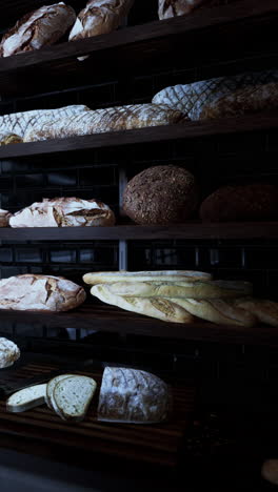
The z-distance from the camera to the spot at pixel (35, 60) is 184.4 cm.
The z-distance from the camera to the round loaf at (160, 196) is 172.4 cm.
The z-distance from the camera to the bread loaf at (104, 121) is 179.5 cm.
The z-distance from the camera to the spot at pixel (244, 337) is 159.8 cm.
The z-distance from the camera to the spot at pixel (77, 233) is 178.6 cm.
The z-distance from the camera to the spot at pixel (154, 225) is 169.2 cm.
